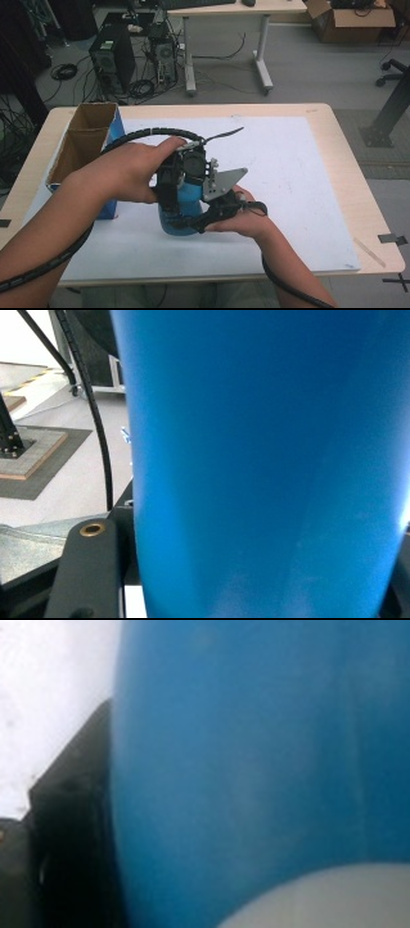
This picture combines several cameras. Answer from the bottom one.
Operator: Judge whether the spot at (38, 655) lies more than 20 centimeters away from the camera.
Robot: yes
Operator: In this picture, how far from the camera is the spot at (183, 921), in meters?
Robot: 0.067 meters
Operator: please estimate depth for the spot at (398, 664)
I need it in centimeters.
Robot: 6.0 centimeters
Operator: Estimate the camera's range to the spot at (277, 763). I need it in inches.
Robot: 2.5 inches
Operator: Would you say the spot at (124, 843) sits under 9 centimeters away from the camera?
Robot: yes
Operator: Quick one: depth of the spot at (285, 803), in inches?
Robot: 2.5 inches
